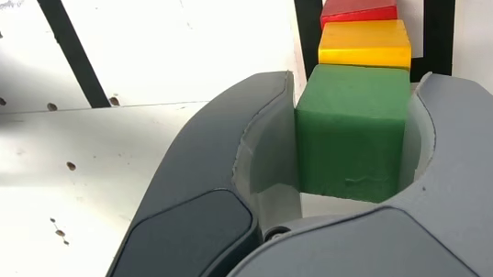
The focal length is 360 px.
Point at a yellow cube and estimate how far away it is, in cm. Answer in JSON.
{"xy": [358, 43], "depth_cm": 16.2}
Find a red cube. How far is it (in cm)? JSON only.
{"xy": [376, 5], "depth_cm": 19.2}
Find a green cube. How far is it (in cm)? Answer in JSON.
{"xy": [352, 110], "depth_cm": 12.4}
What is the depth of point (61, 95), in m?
0.303
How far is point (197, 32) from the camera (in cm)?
25.2
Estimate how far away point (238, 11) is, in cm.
23.9
